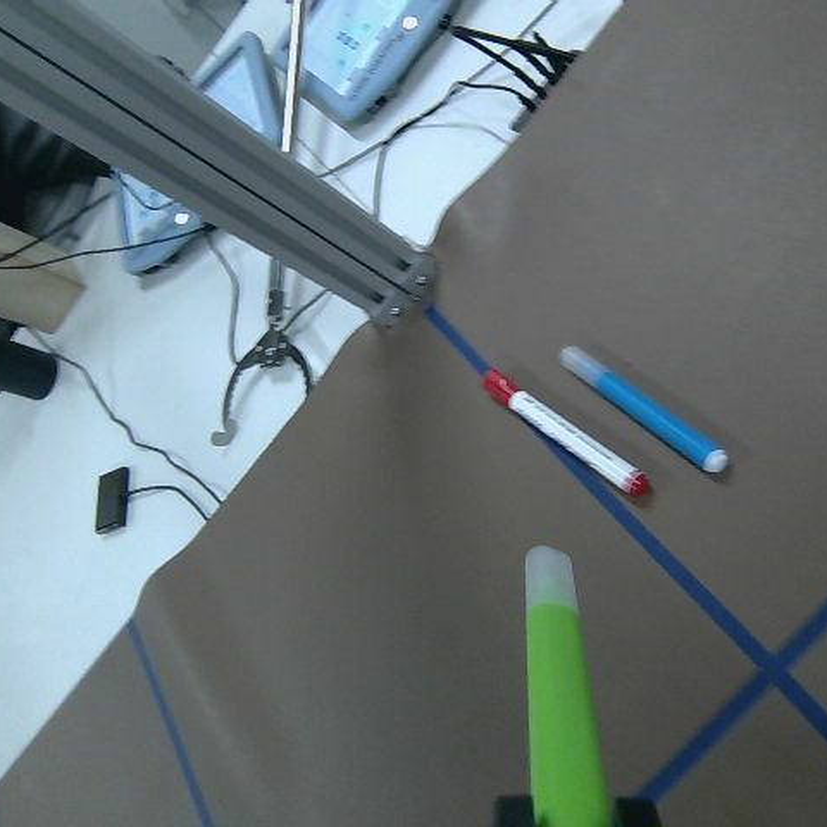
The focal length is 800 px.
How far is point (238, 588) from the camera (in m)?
0.655
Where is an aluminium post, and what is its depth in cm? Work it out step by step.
Position in the image: (214, 164)
Edge pixels: (163, 193), (215, 103)
Apparent size = √((215 − 163)² + (193 − 103)²) = 104 px
Physical size ≈ 6.1 cm
Depth = focal length × physical size / apparent size = 800 × 6.1 / 104 = 46.9 cm
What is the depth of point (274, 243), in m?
0.533
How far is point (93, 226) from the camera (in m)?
1.180
